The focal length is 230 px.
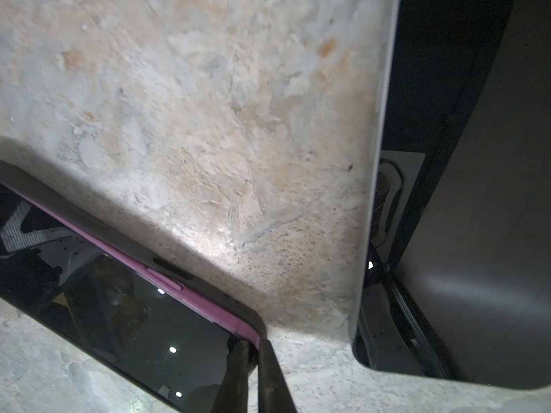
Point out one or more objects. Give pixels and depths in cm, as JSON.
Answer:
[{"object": "black phone case", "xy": [90, 213], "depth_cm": 9.8}]

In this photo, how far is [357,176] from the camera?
8.6 cm

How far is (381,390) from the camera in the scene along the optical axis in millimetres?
109

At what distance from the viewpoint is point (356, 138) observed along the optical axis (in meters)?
0.08

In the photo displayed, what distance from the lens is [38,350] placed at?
0.416 feet

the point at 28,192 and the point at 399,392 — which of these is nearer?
the point at 28,192

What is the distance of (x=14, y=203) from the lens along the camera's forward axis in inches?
3.46

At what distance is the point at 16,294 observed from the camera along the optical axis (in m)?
0.10

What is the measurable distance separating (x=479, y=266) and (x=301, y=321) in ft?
0.21

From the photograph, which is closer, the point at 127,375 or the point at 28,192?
the point at 28,192

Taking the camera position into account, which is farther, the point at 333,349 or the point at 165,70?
the point at 333,349

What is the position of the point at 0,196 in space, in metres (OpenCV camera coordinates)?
(-0.119, -0.005, 0.087)

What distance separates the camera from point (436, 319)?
0.09 meters

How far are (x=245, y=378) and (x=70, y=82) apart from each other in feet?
0.39

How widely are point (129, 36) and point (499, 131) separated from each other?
11.7 centimetres

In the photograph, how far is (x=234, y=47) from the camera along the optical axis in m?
0.08

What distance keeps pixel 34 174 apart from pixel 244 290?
10.9 centimetres

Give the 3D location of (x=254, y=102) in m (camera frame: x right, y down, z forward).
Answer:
(-0.008, -0.033, 0.082)
